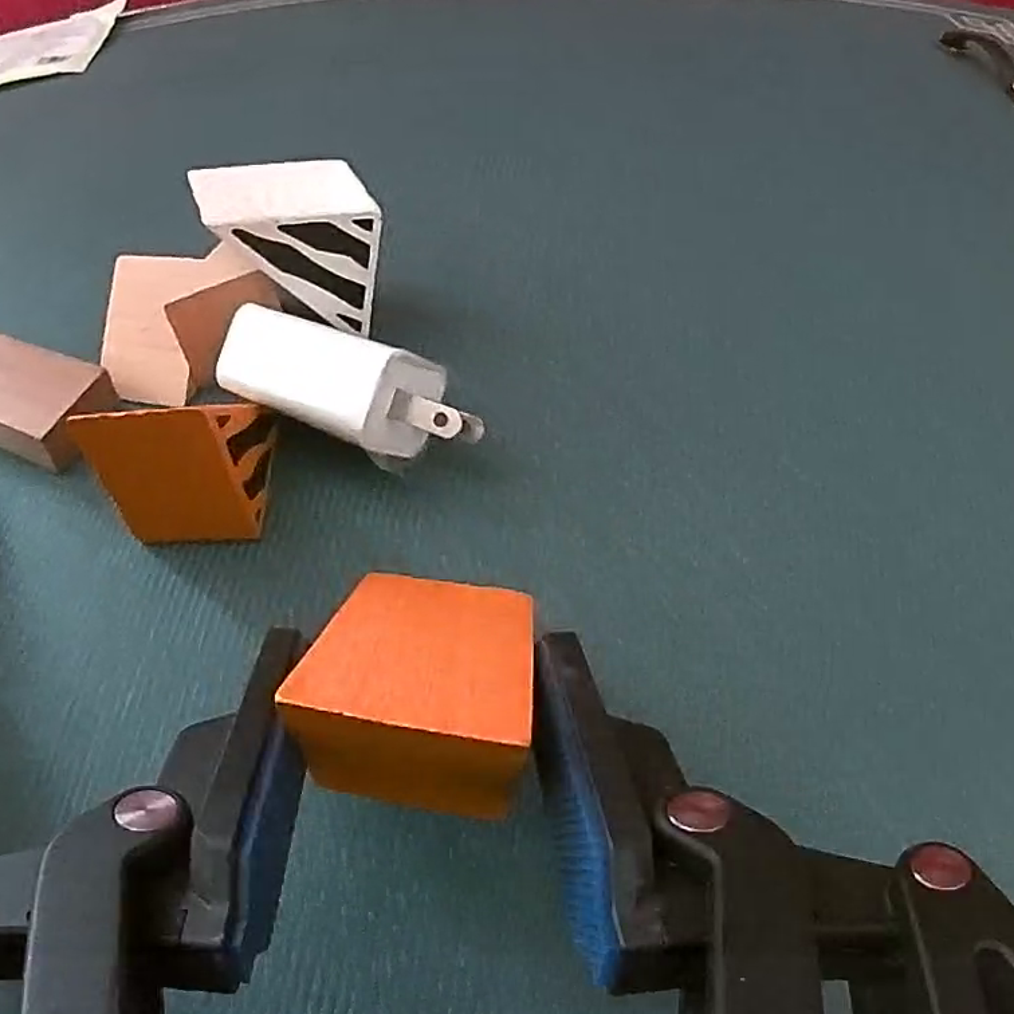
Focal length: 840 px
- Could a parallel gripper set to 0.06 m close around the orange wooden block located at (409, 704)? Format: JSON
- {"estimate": true}
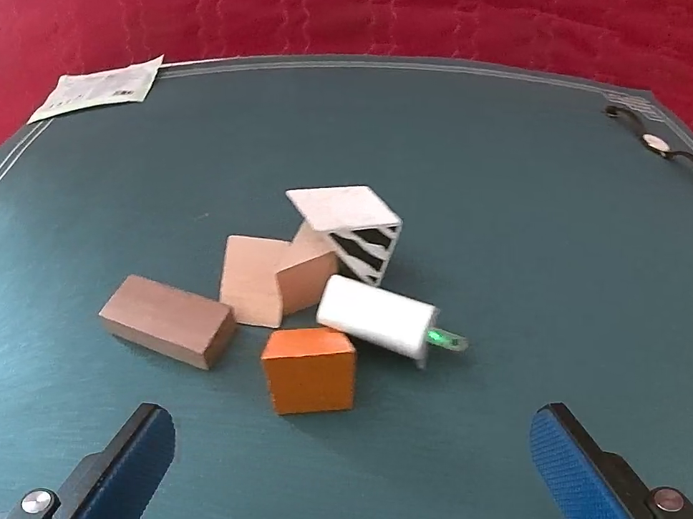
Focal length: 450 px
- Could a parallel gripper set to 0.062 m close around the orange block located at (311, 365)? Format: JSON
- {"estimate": true}
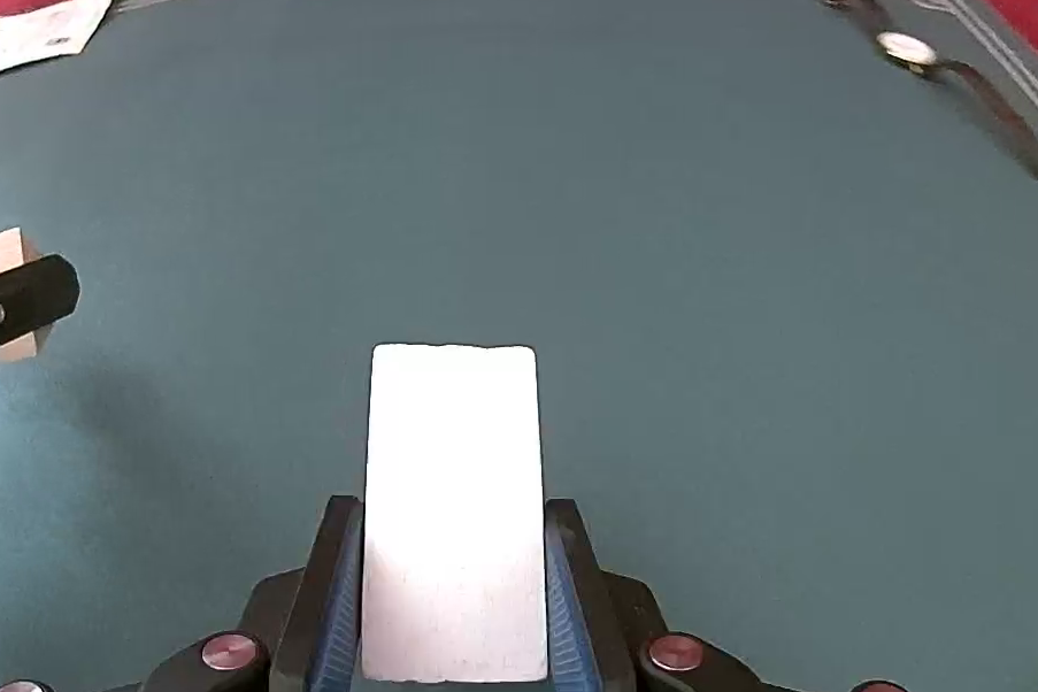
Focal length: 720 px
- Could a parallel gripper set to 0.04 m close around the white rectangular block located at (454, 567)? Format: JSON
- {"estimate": true}
